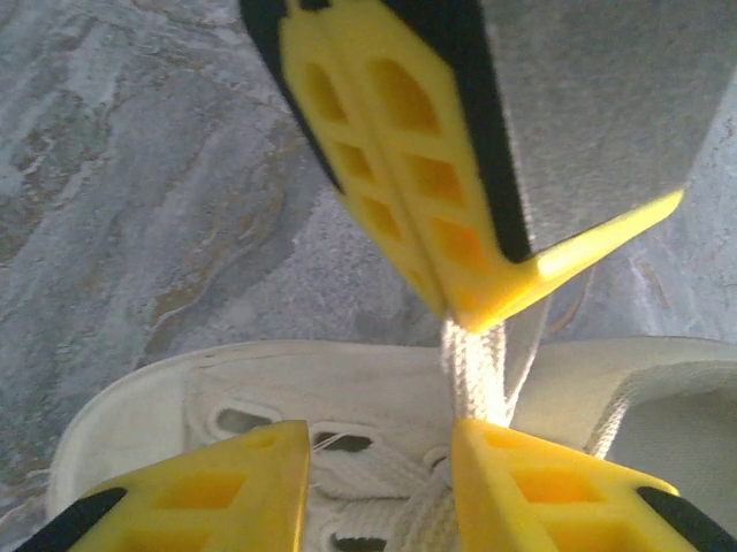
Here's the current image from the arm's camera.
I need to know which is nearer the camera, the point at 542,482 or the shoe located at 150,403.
In this photo, of the point at 542,482 and the shoe located at 150,403, the one closer to the camera is the point at 542,482.
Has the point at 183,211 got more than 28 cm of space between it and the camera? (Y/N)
N.
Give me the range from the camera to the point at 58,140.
The photo places the point at 58,140 at a depth of 22.8 cm.
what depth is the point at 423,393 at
Measured from the camera, the point at 423,393 is 12.3 cm away.
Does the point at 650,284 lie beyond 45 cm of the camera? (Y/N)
N.
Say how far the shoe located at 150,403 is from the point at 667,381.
The estimated distance from the point at 667,381 to the shoe located at 150,403 is 14.3 cm.
